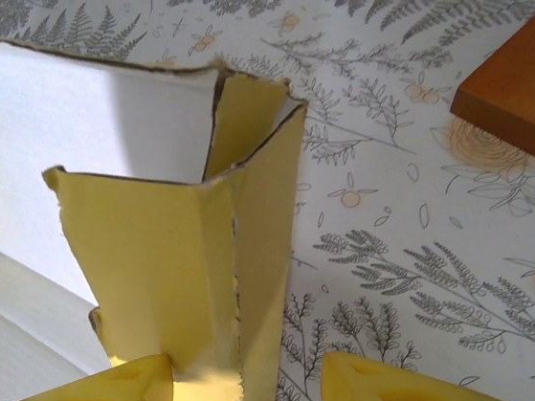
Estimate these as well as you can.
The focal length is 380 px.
- the brown wooden block gripper-relative location: right: 4.8 in, then up: 2.2 in, then forward: 4.5 in
- left/right shift for the paper box at (x=199, y=267): left: 0.4 in
- range to the paper box at (x=199, y=267): 2.8 in
